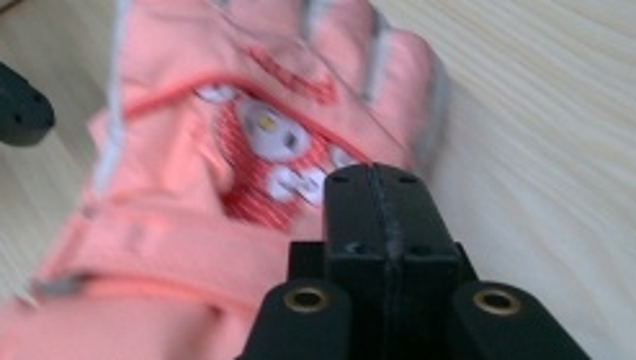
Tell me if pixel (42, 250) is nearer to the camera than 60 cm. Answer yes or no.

Yes.

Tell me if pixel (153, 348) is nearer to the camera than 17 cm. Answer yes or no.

Yes.

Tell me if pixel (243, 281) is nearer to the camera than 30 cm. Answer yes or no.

Yes.

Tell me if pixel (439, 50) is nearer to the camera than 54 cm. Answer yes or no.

Yes.

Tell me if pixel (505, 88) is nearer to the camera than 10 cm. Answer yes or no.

No.

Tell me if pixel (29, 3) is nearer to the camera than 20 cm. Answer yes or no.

No.

